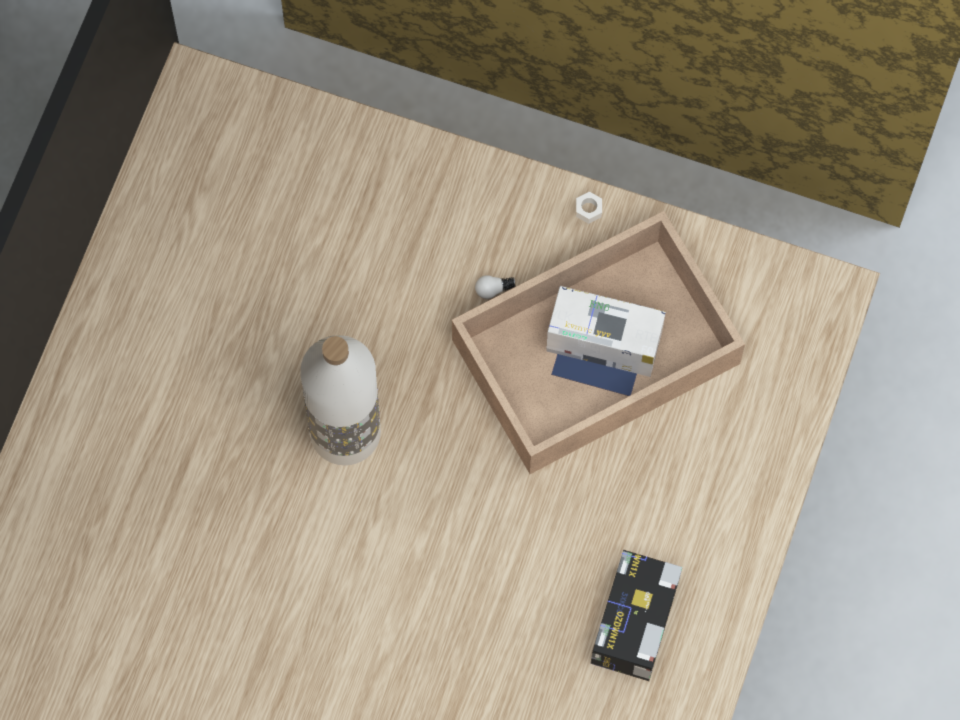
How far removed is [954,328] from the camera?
15.321 ft

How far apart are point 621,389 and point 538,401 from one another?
0.342 feet

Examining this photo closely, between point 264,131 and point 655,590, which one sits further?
point 264,131

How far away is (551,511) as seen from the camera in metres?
3.869

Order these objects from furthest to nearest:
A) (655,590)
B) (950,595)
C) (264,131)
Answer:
(950,595)
(264,131)
(655,590)

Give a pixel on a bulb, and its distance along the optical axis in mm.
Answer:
(493, 286), 3937 mm

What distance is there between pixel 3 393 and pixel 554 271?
68.9 centimetres

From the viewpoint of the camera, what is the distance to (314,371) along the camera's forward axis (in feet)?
11.975

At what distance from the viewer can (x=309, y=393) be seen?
3671 mm

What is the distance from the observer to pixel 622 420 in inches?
152.87

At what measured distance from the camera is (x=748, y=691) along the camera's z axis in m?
4.489

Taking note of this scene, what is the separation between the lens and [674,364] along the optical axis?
3.929 metres

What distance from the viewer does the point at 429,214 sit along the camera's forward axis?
3996 mm

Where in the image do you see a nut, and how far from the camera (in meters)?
(588,199), 3.991 meters

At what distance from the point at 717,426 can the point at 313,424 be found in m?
0.509

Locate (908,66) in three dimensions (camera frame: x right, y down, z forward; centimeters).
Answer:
(57.3, -39.3, 421.9)

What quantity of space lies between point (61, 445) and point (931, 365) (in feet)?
4.617

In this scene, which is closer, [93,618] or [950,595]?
[93,618]

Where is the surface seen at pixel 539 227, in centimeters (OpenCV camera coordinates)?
(7.5, -16.8, 399.1)
